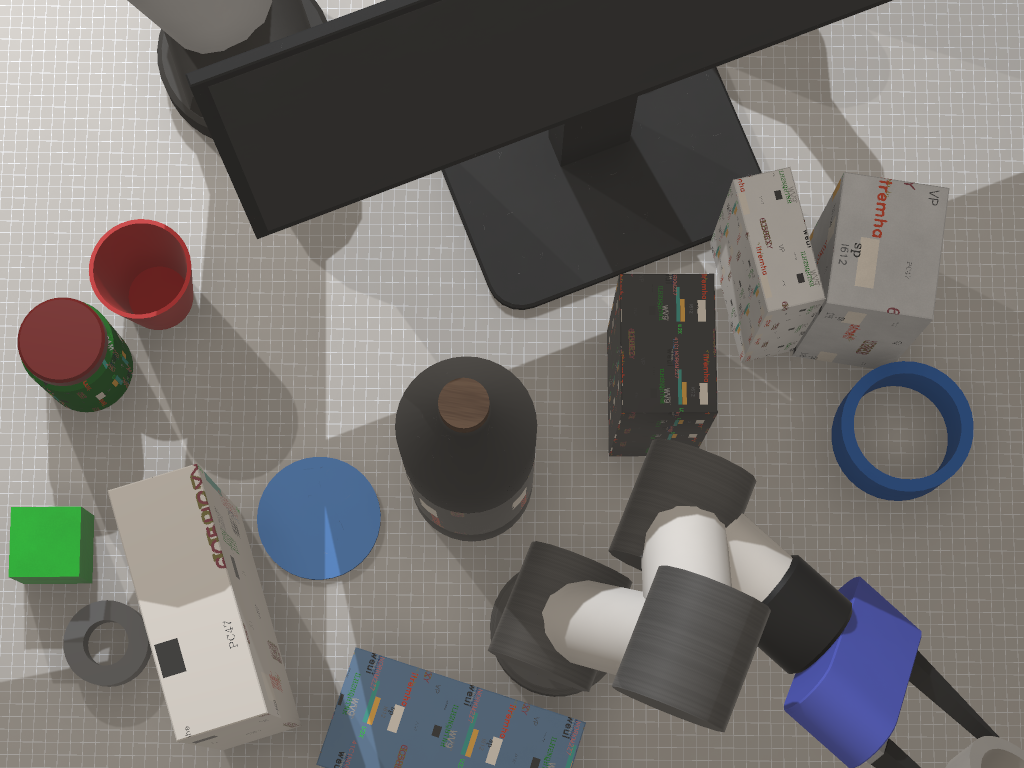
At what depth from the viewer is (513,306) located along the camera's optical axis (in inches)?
62.15

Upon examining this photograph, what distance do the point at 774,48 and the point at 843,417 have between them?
29.7 centimetres

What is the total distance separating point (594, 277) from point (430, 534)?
223 mm

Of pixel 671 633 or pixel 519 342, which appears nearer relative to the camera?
pixel 671 633

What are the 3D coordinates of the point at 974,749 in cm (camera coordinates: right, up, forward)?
(29.9, -23.6, 139.6)

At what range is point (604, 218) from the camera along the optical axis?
1.590m

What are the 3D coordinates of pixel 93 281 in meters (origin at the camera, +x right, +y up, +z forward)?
(-0.291, 0.071, 1.502)

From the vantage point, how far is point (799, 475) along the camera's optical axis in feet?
5.131

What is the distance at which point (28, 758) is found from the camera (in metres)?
1.524

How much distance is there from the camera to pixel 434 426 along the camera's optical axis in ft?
4.226

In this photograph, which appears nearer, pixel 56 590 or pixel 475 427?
pixel 475 427

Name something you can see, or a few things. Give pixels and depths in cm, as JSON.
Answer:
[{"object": "box", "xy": [661, 361], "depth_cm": 140.0}]

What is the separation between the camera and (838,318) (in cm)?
144.7

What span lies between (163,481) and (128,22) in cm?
44.7

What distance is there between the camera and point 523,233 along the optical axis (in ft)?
5.209

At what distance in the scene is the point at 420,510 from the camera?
153.2 cm

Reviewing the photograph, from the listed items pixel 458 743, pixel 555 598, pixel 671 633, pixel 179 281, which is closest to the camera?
pixel 671 633

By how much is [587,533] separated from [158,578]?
355mm
